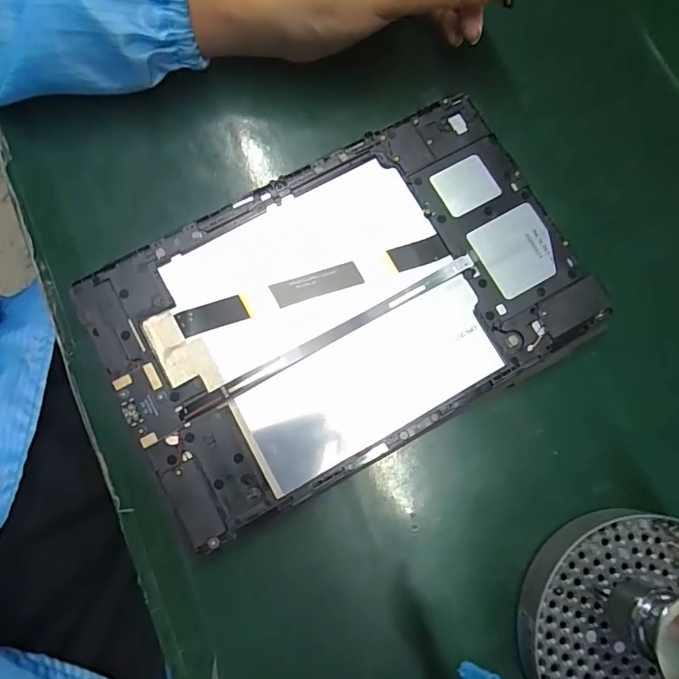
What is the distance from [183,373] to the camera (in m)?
0.234

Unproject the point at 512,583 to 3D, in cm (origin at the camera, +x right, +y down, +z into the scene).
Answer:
(8.6, 12.1, 23.7)

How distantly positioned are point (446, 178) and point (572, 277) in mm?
86

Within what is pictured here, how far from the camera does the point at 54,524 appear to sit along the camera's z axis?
13.34 inches

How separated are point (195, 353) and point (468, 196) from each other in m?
0.167

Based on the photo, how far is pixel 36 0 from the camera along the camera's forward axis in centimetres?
22.1

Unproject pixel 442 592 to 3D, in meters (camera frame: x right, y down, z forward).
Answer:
(0.051, 0.126, 0.236)

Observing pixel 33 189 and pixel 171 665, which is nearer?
pixel 171 665

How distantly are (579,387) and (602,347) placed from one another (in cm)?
2.7

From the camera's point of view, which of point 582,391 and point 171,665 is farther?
point 582,391

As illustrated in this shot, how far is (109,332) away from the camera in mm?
236

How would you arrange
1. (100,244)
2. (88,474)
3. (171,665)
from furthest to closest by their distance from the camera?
(88,474) → (100,244) → (171,665)

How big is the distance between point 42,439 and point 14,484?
33 mm

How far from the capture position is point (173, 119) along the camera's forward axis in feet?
0.919

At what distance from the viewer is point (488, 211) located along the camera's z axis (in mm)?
255

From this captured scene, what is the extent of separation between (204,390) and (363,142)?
0.157 metres

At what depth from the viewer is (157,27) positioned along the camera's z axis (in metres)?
0.236

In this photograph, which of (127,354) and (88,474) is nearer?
(127,354)

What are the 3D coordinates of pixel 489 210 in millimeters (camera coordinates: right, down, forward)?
(81, -70, 255)

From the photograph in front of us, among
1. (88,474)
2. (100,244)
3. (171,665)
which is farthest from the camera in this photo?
(88,474)

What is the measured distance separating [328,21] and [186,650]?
0.314 meters

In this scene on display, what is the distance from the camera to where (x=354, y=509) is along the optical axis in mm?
242

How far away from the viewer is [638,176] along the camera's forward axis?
0.279m
